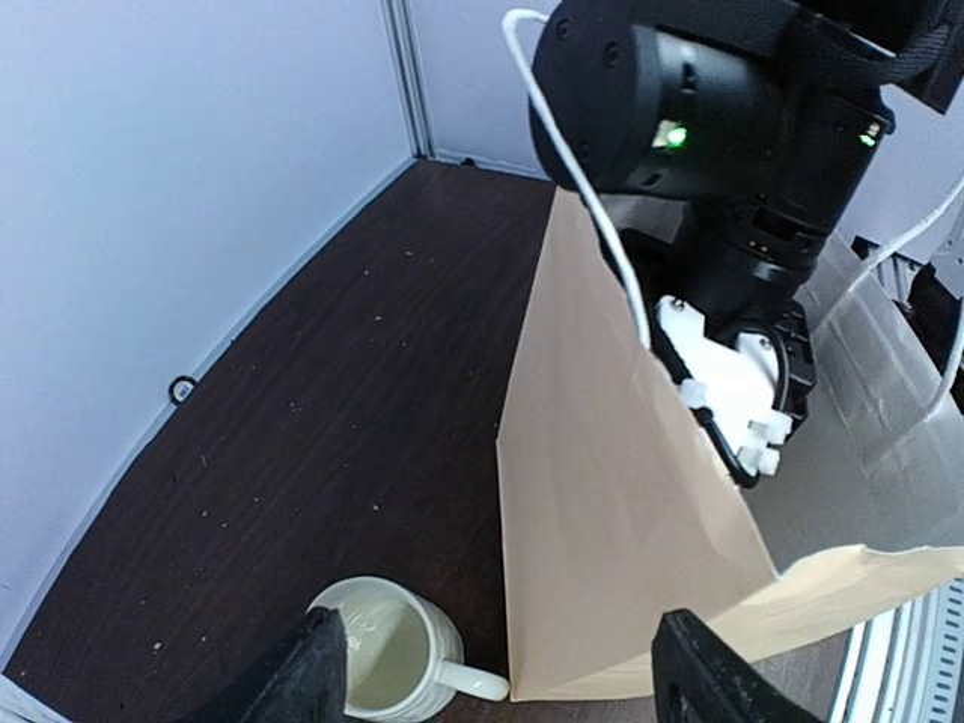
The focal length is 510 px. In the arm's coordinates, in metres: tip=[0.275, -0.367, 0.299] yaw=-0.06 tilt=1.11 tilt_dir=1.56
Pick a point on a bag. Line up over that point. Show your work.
Bag: pixel (627, 523)
Spot straight below the gripper: (536, 700)
Gap right in the picture ≈ 0.036 m
Gap up in the picture ≈ 0.044 m
Picture right, in the arm's axes = (cos(yaw), sin(yaw)) = (cos(-0.06), sin(-0.06)) = (0.998, -0.060)
Picture up, in the arm's axes = (-sin(yaw), cos(yaw)) = (0.060, 0.998)
Move = gap right * picture right + gap up * picture up = 0.036 * (0.998, -0.060) + 0.044 * (0.060, 0.998) = (0.039, 0.042) m
New position = tip + move = (0.275, -0.367) + (0.039, 0.042) = (0.314, -0.325) m
Distance to move = sqrt(0.039^2 + 0.042^2) = 0.057 m
Already lined up (within 0.02 m)? 0.057 >= 0.02, so no
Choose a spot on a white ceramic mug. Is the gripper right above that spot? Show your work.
White ceramic mug: pixel (407, 671)
Spot straight below the gripper: (536, 700)
Gap right in the picture ≈ -0.093 m
Gap up in the picture ≈ 0.020 m
Picture right, in the arm's axes = (cos(yaw), sin(yaw)) = (cos(-0.06), sin(-0.06)) = (0.998, -0.060)
Picture up, in the arm's axes = (-sin(yaw), cos(yaw)) = (0.060, 0.998)
Move = gap right * picture right + gap up * picture up = -0.093 * (0.998, -0.060) + 0.020 * (0.060, 0.998) = (-0.092, 0.026) m
New position = tip + move = (0.275, -0.367) + (-0.092, 0.026) = (0.183, -0.341) m
Distance to move = sqrt((-0.092)^2 + 0.026^2) = 0.096 m
Lined up (within 0.02 m)? 0.096 >= 0.02, so no
